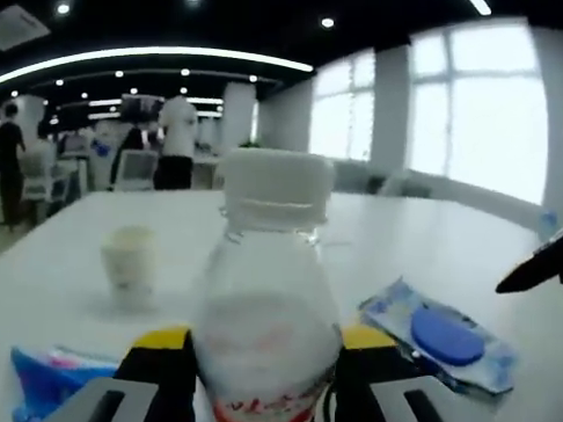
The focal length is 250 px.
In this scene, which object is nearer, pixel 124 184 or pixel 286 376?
pixel 286 376

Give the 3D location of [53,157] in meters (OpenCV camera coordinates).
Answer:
(-2.454, -0.638, 1.767)

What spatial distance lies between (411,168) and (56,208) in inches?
160.50

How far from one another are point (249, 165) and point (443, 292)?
0.398 m

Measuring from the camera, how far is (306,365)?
70 mm

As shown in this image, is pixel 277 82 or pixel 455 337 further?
pixel 277 82

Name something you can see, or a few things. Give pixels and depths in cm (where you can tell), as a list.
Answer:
- white table (20,298)
- clear plastic bottle (263,333)
- small white cup (130,261): 20.5 cm
- blue packet (55,385)
- wipes pack (438,339): 20.2 cm

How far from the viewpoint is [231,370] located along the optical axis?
6.6 cm

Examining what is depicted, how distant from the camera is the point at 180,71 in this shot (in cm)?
429.8

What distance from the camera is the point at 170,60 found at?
3880 millimetres

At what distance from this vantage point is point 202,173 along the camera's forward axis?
2.858m

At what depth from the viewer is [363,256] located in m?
0.448

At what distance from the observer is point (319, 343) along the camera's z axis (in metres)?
0.074

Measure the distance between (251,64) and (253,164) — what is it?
5426 millimetres

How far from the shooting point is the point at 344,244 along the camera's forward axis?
1.676 ft

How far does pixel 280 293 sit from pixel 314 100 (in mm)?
4941

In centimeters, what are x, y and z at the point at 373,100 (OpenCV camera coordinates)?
(130.5, -154.2, 302.2)

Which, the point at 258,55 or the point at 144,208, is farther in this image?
the point at 258,55
